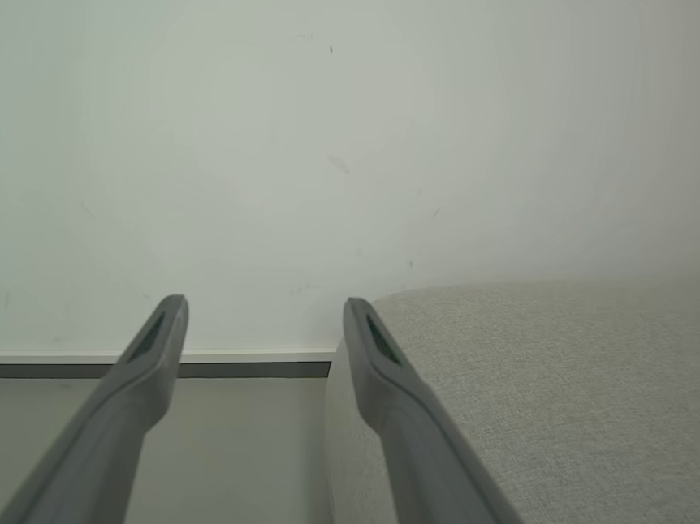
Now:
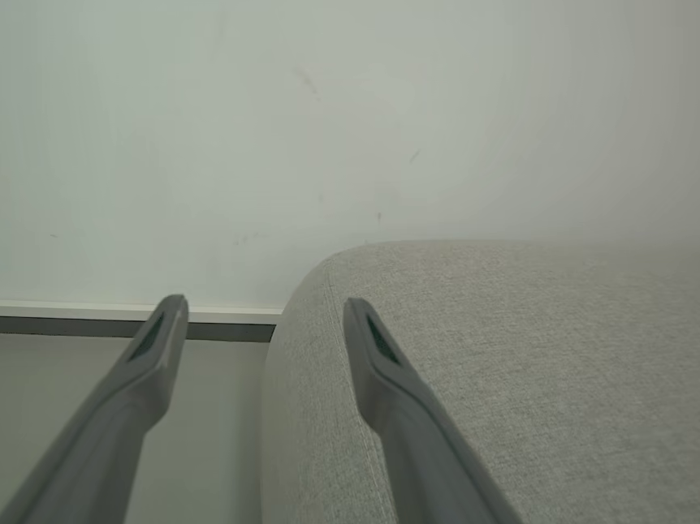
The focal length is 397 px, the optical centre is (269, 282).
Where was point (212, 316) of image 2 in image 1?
[276, 356]
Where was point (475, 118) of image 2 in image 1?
[486, 178]
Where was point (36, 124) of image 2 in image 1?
[139, 215]
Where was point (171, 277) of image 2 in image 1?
[242, 325]
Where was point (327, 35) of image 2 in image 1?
[356, 131]
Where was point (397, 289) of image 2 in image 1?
[420, 326]
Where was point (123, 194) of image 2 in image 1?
[203, 262]
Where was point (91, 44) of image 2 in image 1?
[179, 156]
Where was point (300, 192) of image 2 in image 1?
[343, 249]
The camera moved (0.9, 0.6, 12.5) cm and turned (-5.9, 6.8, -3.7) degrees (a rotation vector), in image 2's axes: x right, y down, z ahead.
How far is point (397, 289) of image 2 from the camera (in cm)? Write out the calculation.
In image 1: (420, 326)
Lens distortion: small
Corrected for the turn = (420, 326) rotated by (5.9, -6.8, 3.7) degrees = (366, 292)
Disparity in x = 366 - 397 = -31 px
Pixels from centre = 366 - 269 = 97 px
Depth = (focal length * move right - pixels from centre * move ahead) / disparity = (397 * 0.9 - 97 * 12.5) / (-31) = (357.3 - 1212.5) / (-31) = -855.2 / (-31) = 27.6 cm
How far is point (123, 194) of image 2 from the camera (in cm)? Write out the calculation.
In image 1: (203, 262)
Lens distortion: small
Corrected for the turn = (203, 262) rotated by (5.9, -6.8, 3.7) degrees = (155, 214)
Disparity in x = 155 - 123 = 32 px
Pixels from centre = 155 - 269 = -114 px
Depth = (focal length * move right - pixels from centre * move ahead) / disparity = (397 * 0.9 - (-114) * 12.5) / 32 = (357.3 - (-1425)) / 32 = 1782.3 / 32 = 55.7 cm
